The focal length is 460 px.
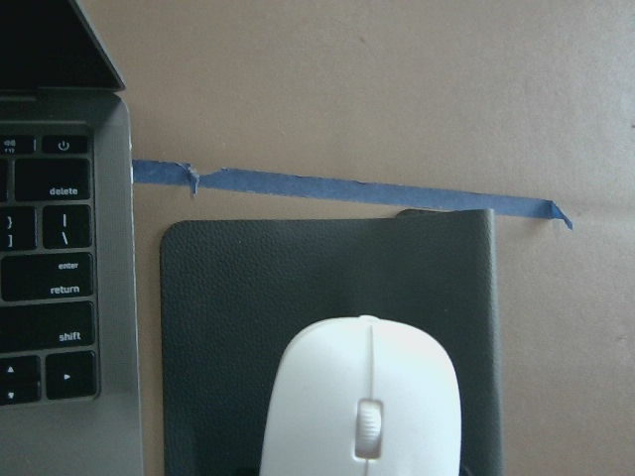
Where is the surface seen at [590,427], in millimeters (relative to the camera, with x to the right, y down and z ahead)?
(137, 94, 231)

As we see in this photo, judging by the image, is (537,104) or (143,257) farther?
(537,104)

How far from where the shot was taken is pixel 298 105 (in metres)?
0.212

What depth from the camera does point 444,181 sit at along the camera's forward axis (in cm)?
22.6

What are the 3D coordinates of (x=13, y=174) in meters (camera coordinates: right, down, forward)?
(-0.116, -0.025, 0.175)

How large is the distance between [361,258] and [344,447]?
4.05 inches

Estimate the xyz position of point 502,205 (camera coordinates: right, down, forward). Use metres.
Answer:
(0.093, -0.018, 0.232)

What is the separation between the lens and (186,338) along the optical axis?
0.623 feet

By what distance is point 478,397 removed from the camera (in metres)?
0.197

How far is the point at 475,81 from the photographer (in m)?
0.236

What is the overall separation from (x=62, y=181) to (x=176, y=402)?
0.098m

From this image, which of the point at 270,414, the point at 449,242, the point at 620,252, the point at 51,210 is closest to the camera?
the point at 270,414

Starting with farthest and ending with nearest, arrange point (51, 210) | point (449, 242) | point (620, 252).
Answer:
point (620, 252) > point (449, 242) > point (51, 210)

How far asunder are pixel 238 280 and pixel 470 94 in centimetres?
14.9

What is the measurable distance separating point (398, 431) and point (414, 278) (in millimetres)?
97

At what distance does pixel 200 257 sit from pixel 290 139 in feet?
0.218

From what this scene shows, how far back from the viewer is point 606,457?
23.2cm

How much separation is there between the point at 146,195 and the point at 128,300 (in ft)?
0.145

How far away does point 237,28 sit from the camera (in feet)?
0.687

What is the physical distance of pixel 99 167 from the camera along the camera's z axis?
0.182 metres

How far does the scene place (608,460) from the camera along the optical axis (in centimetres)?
23.2

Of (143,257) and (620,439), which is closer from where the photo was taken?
(143,257)

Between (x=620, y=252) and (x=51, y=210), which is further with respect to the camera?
(x=620, y=252)
